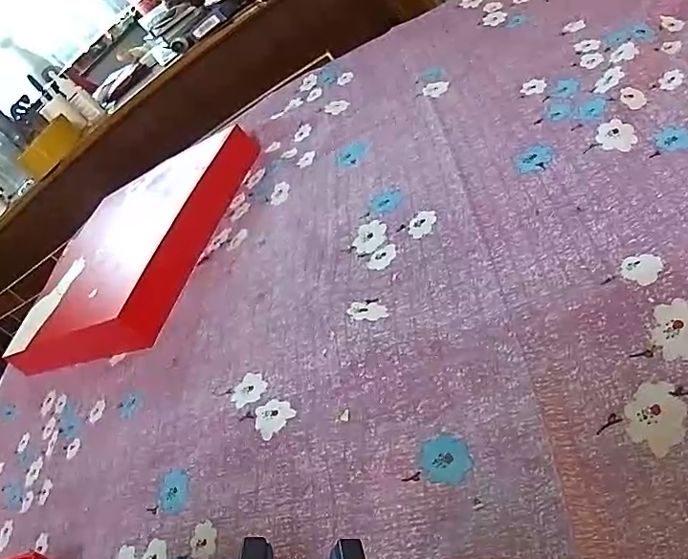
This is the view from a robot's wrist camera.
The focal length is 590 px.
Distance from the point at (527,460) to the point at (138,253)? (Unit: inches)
14.4
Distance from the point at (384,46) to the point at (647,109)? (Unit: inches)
13.2
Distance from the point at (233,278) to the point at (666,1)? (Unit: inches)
15.2
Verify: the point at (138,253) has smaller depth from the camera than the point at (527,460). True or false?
false
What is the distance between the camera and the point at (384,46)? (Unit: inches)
22.3
